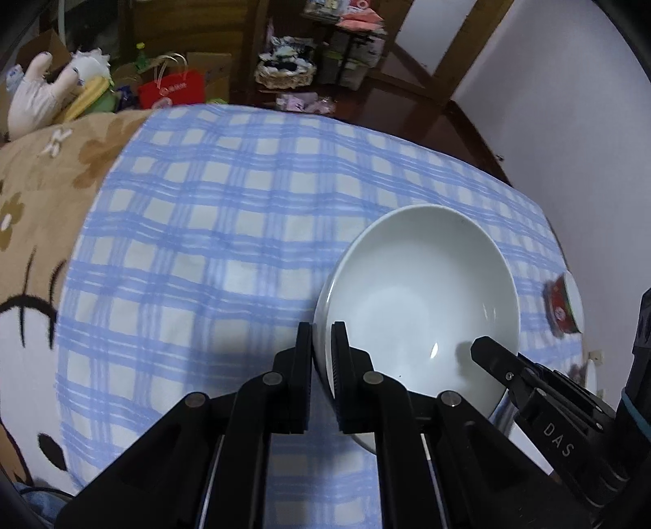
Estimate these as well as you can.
the large plain white bowl located at x=423, y=292 z distance from camera: 16 cm
the blue checked cloth located at x=228, y=227 range from camera: 23 cm
depth reading for the red bag located at x=170, y=88: 55 cm
proximity winner the spot at x=350, y=410 vs the spot at x=443, y=335: The spot at x=350, y=410
the spot at x=153, y=117 depth estimate: 25 cm
dist the red bag located at x=170, y=88 to the large plain white bowl located at x=423, y=292: 90 cm
